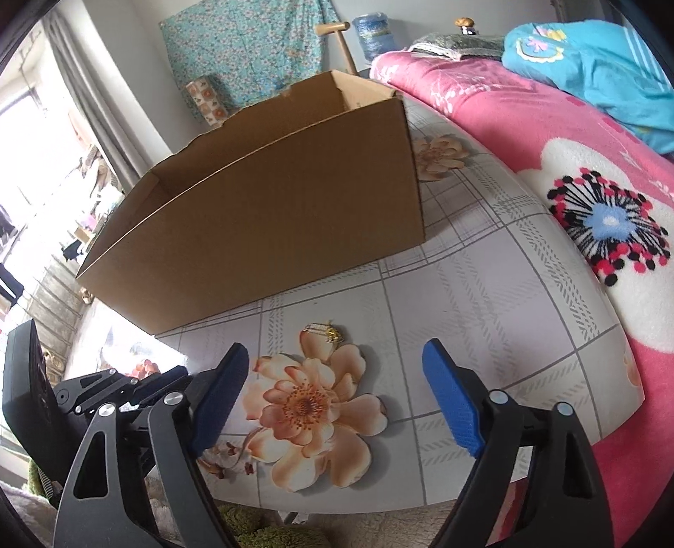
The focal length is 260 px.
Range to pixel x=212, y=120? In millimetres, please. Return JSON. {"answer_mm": 1588}
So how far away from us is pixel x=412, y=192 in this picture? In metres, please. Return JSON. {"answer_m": 0.150}
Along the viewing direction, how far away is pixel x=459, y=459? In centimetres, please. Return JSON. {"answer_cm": 9.9}
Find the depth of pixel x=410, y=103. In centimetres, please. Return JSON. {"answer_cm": 34.0}
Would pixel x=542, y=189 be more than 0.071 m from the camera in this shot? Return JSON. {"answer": true}
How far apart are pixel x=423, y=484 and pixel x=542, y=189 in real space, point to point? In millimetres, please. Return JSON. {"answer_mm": 236}
